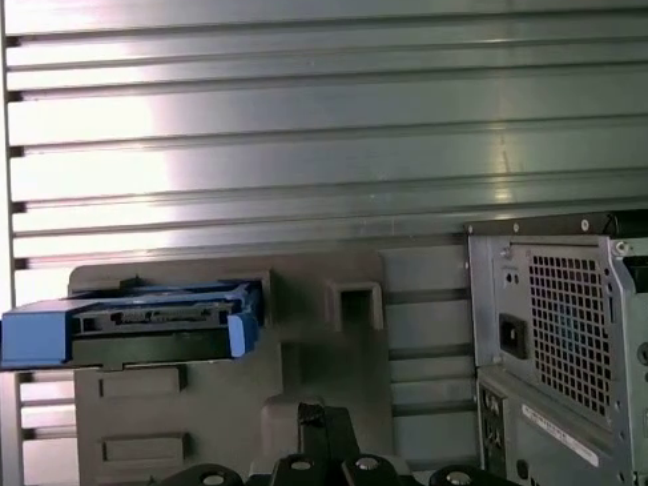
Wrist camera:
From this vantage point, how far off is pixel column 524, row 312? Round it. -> 0.33 metres or so.
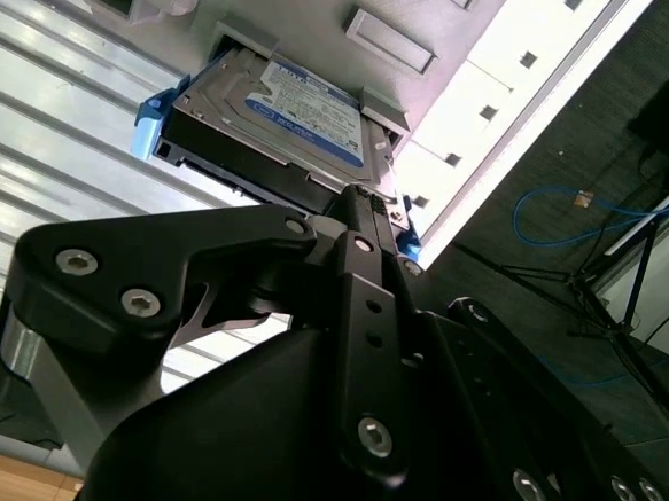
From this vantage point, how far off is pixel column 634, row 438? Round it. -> 1.82 metres or so.
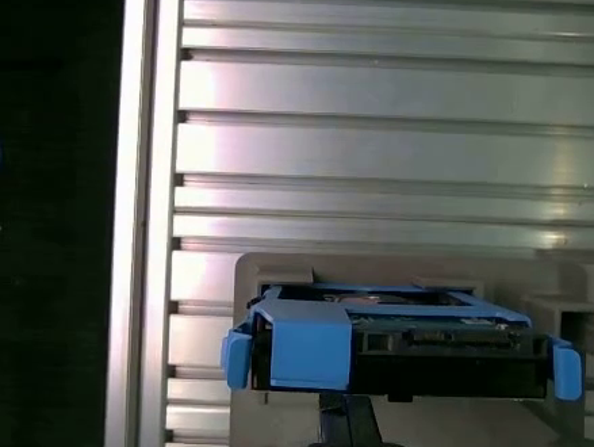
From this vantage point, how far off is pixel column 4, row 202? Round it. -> 1.16 metres or so.
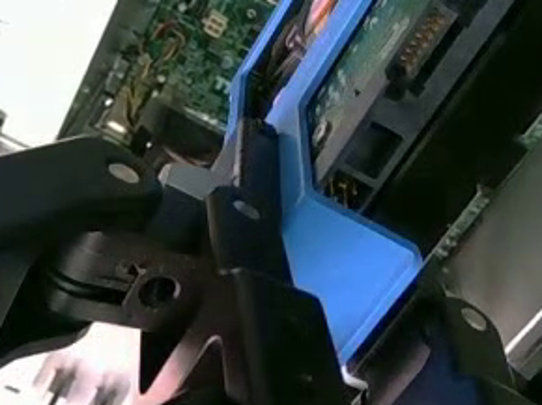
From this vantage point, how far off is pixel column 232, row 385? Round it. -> 0.08 metres or so.
